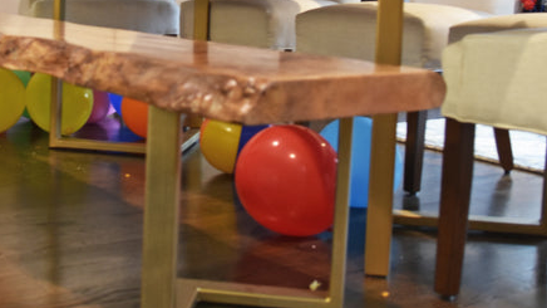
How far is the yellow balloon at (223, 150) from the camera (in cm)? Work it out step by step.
Edge pixels: (226, 122), (217, 171)
Real span: about 12.8 cm
Span in the image = sqrt((226 - 217)^2 + (171 - 122)^2) = 50 px
Focal length: about 830 px
Depth = focal length * real span / span in the image = 830 * 12.8 / 50 = 212.5 cm
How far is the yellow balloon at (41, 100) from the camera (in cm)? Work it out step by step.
Edge pixels: (25, 91), (91, 113)
Real span: about 22.0 cm
Span in the image = sqrt((91 - 25)^2 + (113 - 91)^2) = 70 px
Depth = focal length * real span / span in the image = 830 * 22.0 / 70 = 260.9 cm
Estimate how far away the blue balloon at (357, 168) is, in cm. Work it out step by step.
Edge pixels: (330, 121), (366, 208)
Real span: about 21.2 cm
Span in the image = sqrt((366 - 330)^2 + (208 - 121)^2) = 94 px
Depth = focal length * real span / span in the image = 830 * 21.2 / 94 = 187.2 cm
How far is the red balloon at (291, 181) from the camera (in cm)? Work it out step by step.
Edge pixels: (285, 124), (285, 236)
Real span: about 21.8 cm
Span in the image = 236 - 124 = 112 px
Depth = focal length * real span / span in the image = 830 * 21.8 / 112 = 161.6 cm
